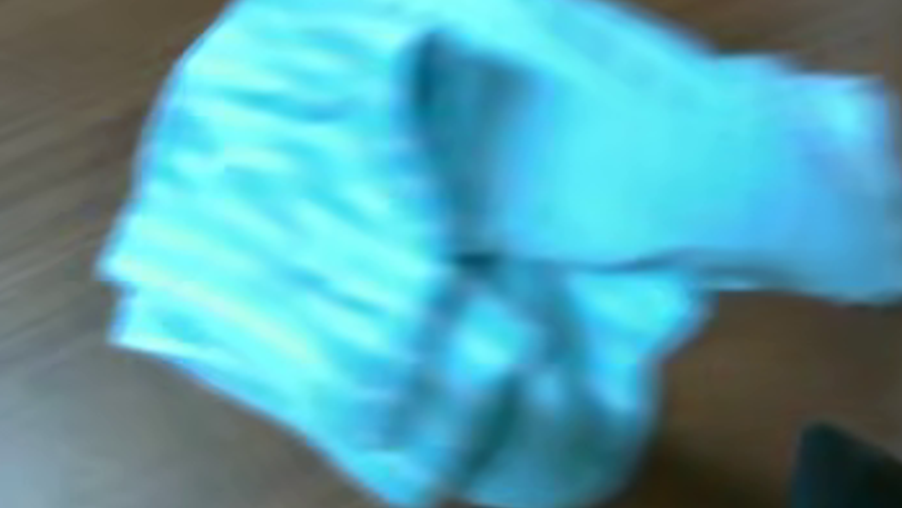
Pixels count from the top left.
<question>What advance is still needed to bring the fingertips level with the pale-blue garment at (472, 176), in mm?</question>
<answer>Still 111 millimetres.</answer>
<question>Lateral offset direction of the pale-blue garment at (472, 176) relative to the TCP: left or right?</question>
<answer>Should be right.</answer>
